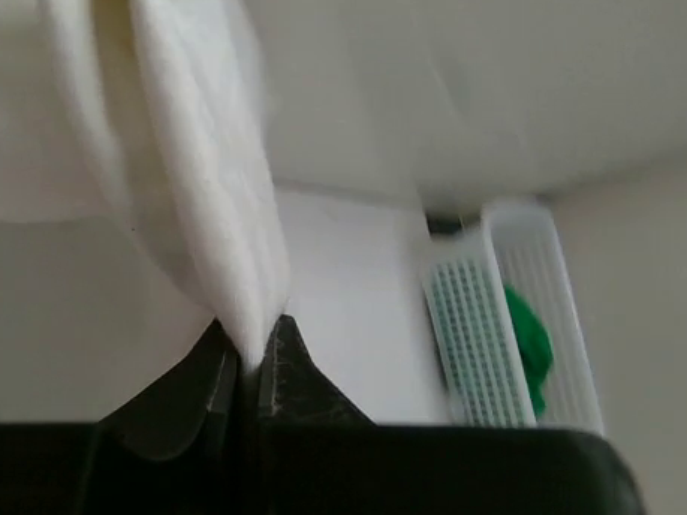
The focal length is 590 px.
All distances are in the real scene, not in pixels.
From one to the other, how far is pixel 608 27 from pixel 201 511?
39.4cm

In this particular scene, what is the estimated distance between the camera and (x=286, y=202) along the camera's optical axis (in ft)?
1.73

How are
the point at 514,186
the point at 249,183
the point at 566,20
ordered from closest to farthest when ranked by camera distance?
the point at 249,183 → the point at 566,20 → the point at 514,186

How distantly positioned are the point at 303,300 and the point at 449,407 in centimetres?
27.2

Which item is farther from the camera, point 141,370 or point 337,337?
point 337,337

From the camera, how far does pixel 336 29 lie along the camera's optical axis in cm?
29.7

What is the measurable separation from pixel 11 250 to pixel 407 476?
337mm

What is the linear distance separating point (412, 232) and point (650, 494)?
0.45 metres

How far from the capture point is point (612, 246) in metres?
0.81

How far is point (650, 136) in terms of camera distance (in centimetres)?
62.4

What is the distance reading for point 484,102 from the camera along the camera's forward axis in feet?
1.43

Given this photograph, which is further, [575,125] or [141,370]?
[575,125]

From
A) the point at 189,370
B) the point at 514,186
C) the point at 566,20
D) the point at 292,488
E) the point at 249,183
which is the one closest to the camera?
the point at 292,488

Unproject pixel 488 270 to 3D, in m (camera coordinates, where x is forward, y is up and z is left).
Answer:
(0.635, -0.013, -0.150)

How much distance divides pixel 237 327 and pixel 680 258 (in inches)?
30.97

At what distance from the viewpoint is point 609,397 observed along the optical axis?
2.640 feet

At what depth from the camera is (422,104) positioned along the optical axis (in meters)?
0.41

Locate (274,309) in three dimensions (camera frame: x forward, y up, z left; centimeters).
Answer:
(12.6, -1.1, 1.5)

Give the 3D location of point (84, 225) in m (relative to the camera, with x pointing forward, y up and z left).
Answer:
(0.351, 0.020, 0.161)

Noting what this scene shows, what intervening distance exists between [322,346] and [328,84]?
253 mm

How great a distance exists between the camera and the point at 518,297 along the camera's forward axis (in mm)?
789

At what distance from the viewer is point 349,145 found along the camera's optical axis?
1.537 feet

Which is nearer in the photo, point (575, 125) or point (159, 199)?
point (159, 199)
